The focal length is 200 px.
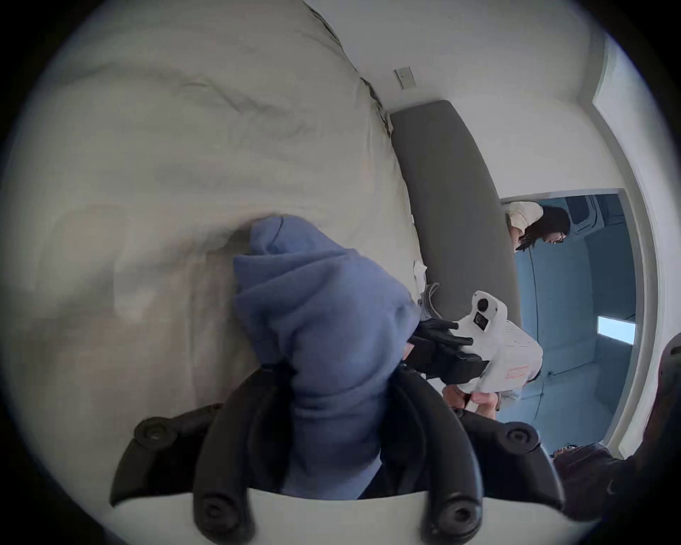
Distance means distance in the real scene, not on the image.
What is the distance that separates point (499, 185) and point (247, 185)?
1254mm

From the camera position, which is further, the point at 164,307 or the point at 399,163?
the point at 399,163

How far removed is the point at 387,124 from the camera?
1.052 m

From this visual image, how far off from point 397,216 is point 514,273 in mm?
703

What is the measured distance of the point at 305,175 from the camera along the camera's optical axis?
0.574 ft

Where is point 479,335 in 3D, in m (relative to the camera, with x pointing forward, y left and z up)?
(0.186, -0.156, -0.070)

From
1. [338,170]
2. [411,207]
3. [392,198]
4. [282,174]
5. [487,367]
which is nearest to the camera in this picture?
[282,174]

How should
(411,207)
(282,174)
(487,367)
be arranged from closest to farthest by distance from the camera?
1. (282,174)
2. (487,367)
3. (411,207)

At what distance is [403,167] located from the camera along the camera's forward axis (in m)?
1.047

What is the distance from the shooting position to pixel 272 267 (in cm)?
9.2

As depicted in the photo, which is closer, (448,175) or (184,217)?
(184,217)

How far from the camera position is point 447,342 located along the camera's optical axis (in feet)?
0.635

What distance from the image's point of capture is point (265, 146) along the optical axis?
0.130 metres

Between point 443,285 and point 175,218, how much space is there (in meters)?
1.019

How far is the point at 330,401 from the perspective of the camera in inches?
2.88

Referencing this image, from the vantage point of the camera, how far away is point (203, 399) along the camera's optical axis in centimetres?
6.9

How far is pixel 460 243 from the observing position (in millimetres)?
875

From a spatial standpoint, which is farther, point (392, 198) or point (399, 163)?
point (399, 163)

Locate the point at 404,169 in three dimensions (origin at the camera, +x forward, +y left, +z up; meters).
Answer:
(1.042, -0.374, 0.610)

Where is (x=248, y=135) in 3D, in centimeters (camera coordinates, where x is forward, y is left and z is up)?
(11.4, 6.7, 10.0)

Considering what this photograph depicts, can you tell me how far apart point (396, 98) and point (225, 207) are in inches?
59.40

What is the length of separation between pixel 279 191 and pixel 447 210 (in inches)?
39.75

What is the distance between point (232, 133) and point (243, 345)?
0.440ft
